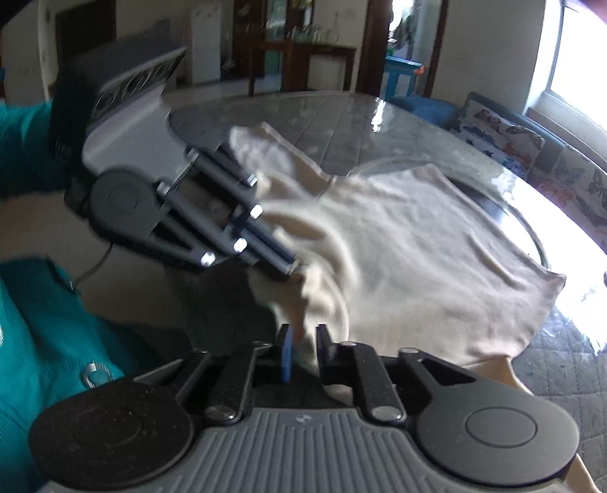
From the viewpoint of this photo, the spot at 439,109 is 146 cm away.
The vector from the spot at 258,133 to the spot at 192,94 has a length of 379 cm.
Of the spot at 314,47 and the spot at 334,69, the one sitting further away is the spot at 334,69.
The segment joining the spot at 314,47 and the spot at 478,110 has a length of 168 cm.
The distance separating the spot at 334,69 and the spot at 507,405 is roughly 330 cm.
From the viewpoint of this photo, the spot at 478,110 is 145 cm away.
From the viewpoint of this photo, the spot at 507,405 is 5 cm away.
